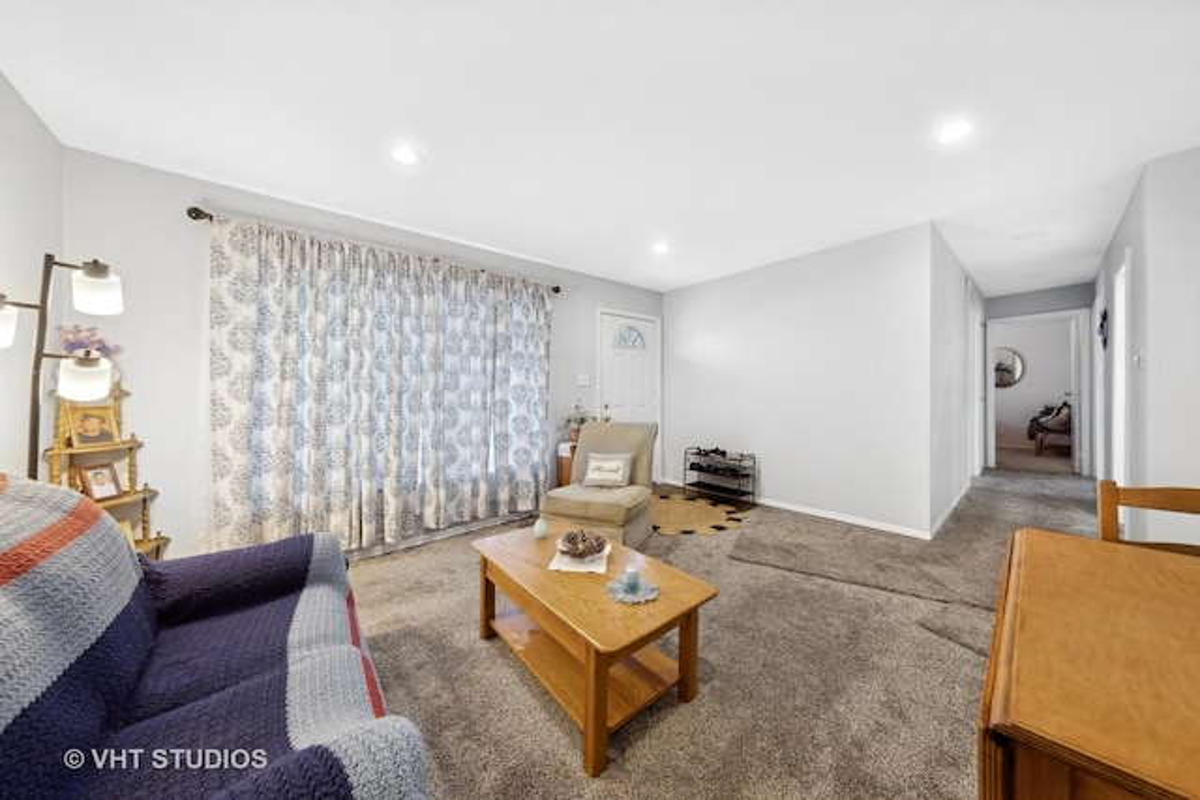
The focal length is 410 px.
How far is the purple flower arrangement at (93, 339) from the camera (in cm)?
207.8
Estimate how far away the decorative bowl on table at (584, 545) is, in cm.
182.2
